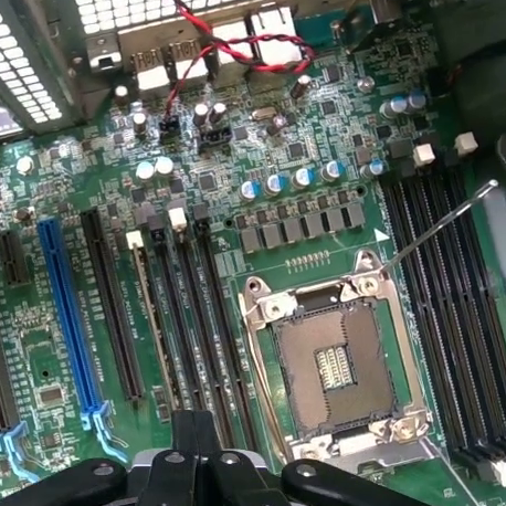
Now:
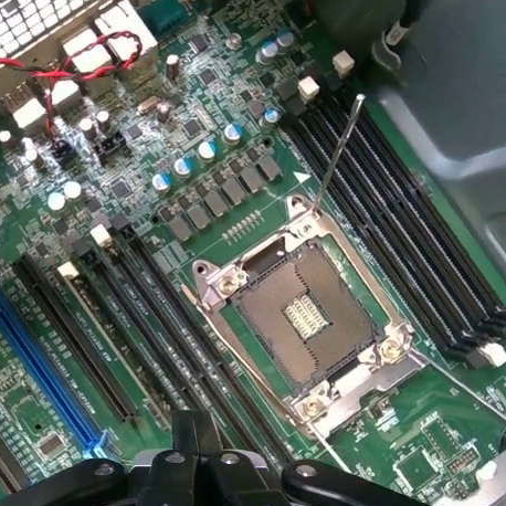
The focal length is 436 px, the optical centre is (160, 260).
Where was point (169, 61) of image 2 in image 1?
[301, 80]
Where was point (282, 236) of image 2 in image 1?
[341, 284]
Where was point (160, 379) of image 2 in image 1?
[177, 374]
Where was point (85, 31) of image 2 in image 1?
[238, 22]
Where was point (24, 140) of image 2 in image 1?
[135, 102]
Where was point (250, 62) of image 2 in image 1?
[373, 109]
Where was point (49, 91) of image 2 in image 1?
[178, 64]
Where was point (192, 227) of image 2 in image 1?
[261, 243]
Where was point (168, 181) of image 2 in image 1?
[256, 192]
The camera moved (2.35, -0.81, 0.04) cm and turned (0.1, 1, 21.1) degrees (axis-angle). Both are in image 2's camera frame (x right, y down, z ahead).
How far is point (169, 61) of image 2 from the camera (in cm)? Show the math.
In image 1: (301, 80)
Lens distortion: small
With the camera's turn undone = (301, 80) rotated by (-0.1, -1, -21.1) degrees = (219, 44)
Parallax in x = 219 - 169 = 50 px
Pixels from centre = 219 - 160 = 59 px
Depth = (focal length × move right - pixels from centre × move ahead) / parallax = (436 × 2.35 - 59 × 0.04) / 50 = (1024.6 - 2.36) / 50 = 1022.24 / 50 = 20.4 cm
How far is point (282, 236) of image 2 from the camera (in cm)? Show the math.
In image 1: (341, 284)
Lens distortion: small
With the camera's turn undone = (341, 284) rotated by (-0.1, -1, -21.1) degrees = (329, 220)
Parallax in x = 329 - 282 = 47 px
Pixels from centre = 329 - 160 = 169 px
Depth = (focal length × move right - pixels from centre × move ahead) / parallax = (436 × 2.35 - 169 × 0.04) / 47 = (1024.6 - 6.76) / 47 = 1017.84 / 47 = 21.7 cm
